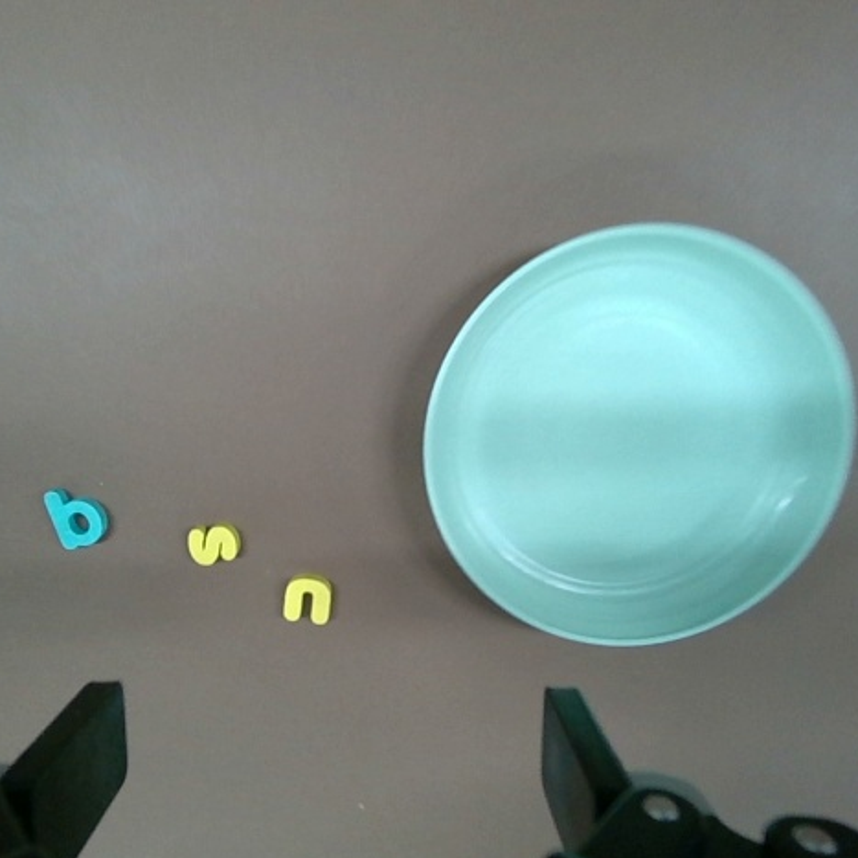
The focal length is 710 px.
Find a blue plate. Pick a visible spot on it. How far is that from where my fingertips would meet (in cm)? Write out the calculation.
Where the fingertips would meet: at (339, 702), depth ~ 16.4 cm
Blue plate: at (642, 436), depth ~ 34.9 cm
Ahead = object depth - fingertip depth = 34.9 - 16.4 = 18.5 cm
Right of the fingertips ~ 13.6 cm
Down from the fingertips ~ -6.3 cm
Total distance = sqrt(ahead**2 + right**2 + down**2) = sqrt(18.5**2 + 13.6**2 + (-6.3)**2) = 23.8 cm
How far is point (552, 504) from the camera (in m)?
0.356
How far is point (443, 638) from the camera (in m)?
0.377
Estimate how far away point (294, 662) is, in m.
0.381
